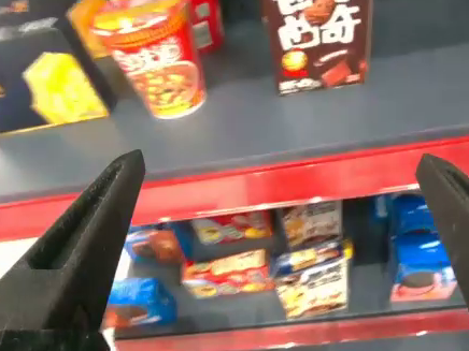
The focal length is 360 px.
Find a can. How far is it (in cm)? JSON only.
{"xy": [141, 25], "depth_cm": 28.6}
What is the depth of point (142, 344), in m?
0.668
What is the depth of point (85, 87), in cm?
36.1
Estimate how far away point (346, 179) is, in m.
0.307
